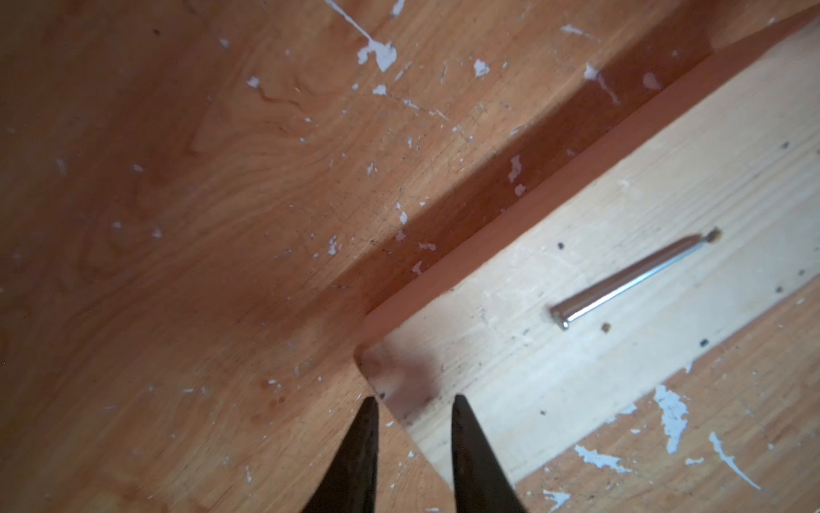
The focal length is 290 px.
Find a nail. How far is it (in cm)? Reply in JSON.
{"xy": [630, 280], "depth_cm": 10.2}
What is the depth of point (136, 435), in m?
0.148
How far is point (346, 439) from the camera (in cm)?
7.5
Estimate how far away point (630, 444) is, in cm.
16.1
